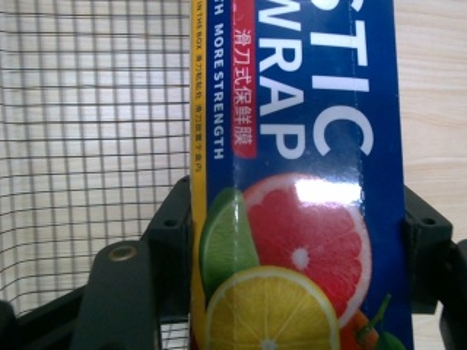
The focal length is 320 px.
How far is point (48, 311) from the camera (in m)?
0.063
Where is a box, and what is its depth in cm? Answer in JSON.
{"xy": [299, 282], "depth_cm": 7.2}
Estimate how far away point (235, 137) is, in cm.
7.4
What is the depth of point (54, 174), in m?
0.239
